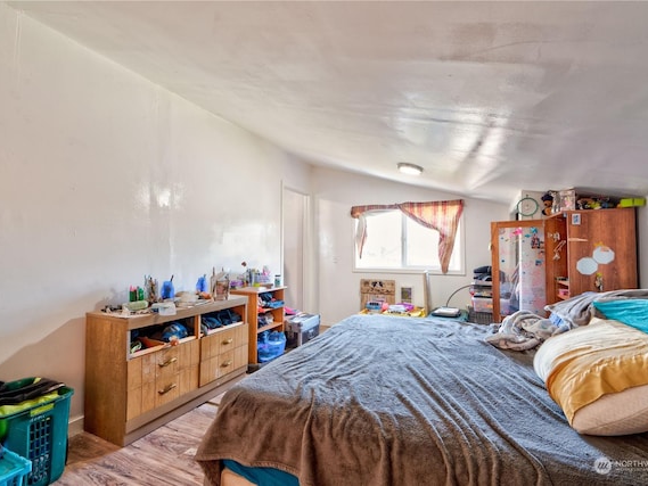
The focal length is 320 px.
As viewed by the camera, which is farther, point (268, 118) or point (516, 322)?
point (268, 118)

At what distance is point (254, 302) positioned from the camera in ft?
10.7

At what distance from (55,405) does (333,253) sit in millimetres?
3830

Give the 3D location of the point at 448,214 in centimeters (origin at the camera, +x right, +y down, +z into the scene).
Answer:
(169, -39, 440)

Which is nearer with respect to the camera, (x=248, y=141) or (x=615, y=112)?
(x=615, y=112)

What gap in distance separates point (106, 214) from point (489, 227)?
4251 mm

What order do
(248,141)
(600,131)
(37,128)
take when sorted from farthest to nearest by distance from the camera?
1. (248,141)
2. (37,128)
3. (600,131)

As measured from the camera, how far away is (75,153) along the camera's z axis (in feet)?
6.91

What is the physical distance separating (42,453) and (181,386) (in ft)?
2.79

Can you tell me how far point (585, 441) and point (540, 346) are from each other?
2.86ft

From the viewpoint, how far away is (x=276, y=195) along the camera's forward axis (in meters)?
4.28

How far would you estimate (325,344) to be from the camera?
206 cm

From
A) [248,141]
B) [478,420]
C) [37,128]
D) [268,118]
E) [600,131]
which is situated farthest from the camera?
[248,141]

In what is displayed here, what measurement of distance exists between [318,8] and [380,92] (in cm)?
60

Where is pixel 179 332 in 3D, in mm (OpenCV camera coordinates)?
(-1108, 687, 2387)

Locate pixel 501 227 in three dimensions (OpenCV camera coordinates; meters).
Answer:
(1.74, -0.16, 3.17)

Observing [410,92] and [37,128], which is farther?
[37,128]

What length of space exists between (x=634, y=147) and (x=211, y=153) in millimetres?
3150

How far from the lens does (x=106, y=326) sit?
6.68 ft

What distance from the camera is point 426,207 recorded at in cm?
450

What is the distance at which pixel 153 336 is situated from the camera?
2.36 meters

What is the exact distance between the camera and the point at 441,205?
4.42 metres

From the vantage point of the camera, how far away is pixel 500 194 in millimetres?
3582
